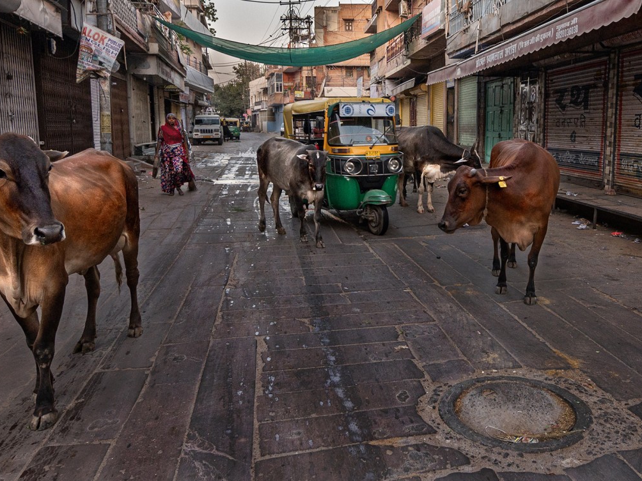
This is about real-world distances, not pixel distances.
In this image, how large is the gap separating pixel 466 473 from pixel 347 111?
23.6 feet

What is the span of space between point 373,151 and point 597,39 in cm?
431

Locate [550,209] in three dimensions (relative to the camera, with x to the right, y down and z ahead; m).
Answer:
(2.37, -0.32, 5.50)

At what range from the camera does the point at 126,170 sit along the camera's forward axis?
4754mm

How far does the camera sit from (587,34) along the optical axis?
8.95 meters

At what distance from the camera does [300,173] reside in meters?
7.96

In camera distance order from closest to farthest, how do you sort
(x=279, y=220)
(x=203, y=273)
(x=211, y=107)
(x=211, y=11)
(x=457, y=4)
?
1. (x=203, y=273)
2. (x=279, y=220)
3. (x=457, y=4)
4. (x=211, y=11)
5. (x=211, y=107)

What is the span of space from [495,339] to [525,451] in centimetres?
155

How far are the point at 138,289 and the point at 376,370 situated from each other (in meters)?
3.15

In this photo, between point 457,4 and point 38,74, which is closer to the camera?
point 38,74

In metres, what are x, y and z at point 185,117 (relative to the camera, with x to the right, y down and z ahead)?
(-11.44, -10.39, 45.13)

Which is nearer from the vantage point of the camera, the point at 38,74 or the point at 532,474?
the point at 532,474

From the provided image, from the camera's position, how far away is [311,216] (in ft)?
33.9

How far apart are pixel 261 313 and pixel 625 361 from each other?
305cm

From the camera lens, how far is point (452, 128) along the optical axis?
2036 centimetres

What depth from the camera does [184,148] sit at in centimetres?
1314

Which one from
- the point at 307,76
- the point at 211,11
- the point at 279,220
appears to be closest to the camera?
the point at 279,220

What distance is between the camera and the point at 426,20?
62.3 ft

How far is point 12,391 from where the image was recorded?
3.69 m

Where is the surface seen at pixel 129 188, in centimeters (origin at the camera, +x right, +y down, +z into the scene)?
(-167, -46, 466)

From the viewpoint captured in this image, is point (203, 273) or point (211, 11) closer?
point (203, 273)

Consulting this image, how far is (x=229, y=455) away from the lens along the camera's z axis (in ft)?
9.61

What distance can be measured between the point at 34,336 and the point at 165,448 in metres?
1.21
